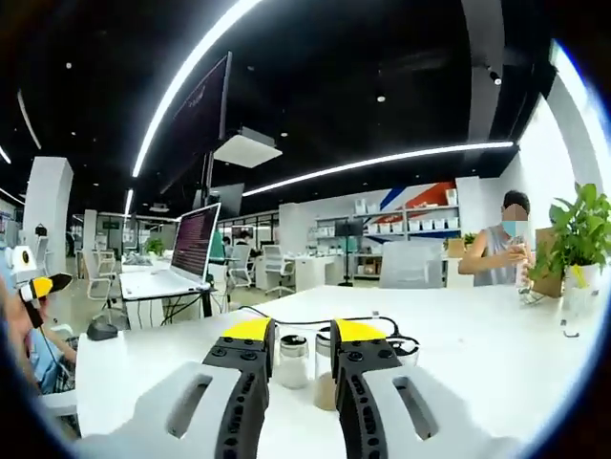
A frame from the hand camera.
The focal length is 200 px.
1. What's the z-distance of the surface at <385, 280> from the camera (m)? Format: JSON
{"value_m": 1.30}
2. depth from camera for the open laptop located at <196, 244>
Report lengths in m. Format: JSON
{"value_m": 0.59}
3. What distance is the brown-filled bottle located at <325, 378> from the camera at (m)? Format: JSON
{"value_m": 0.21}
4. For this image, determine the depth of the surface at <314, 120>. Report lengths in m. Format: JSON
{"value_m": 2.97}
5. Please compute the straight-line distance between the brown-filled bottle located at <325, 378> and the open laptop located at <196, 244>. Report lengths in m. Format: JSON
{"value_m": 0.56}
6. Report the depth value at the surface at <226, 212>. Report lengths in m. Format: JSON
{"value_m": 1.86}
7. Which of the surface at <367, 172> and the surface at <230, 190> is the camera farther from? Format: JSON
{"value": "surface at <367, 172>"}
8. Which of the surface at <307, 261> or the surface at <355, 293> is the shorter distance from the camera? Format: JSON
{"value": "surface at <355, 293>"}
